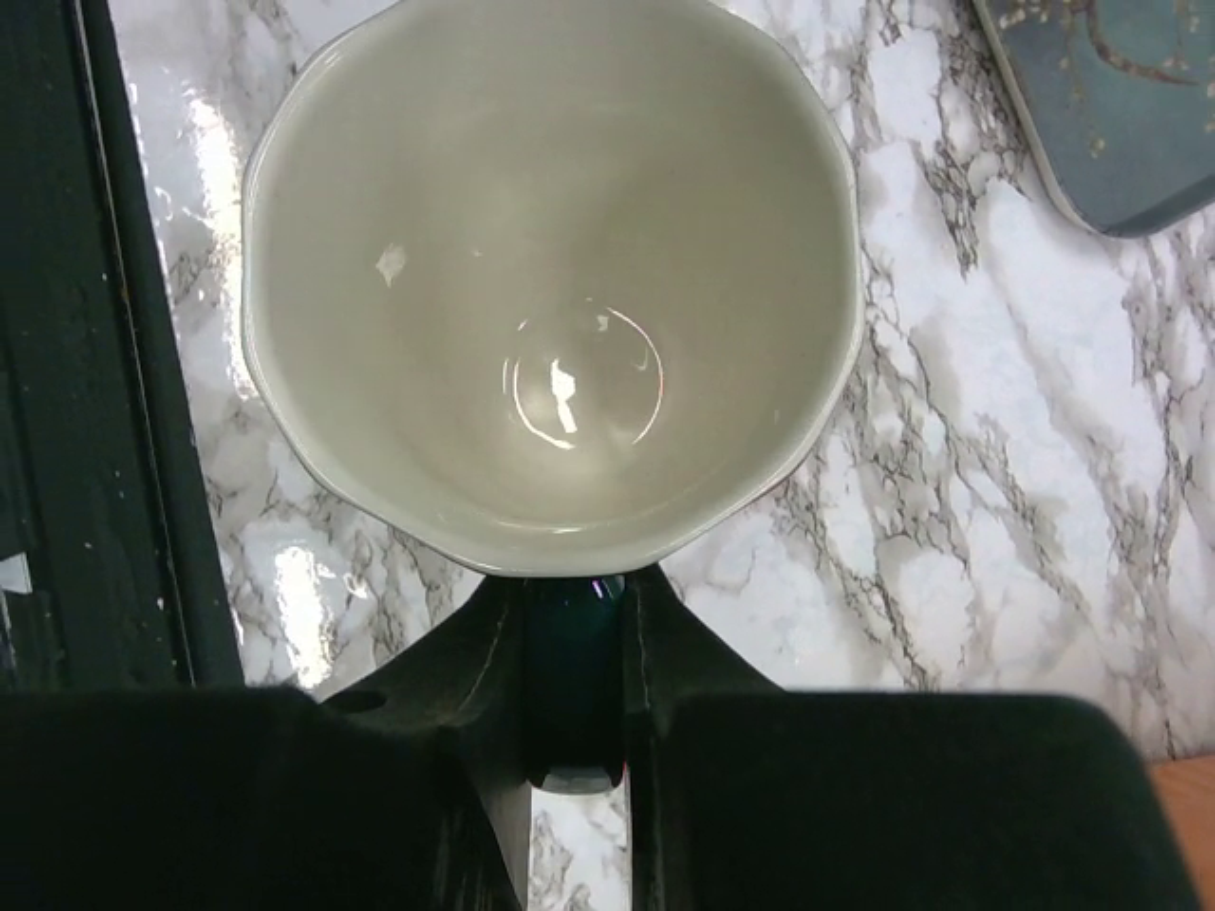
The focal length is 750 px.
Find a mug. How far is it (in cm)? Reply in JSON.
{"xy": [555, 317], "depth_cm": 13.4}
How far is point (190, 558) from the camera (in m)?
0.32
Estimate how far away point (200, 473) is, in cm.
31.6
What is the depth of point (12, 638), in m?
0.30
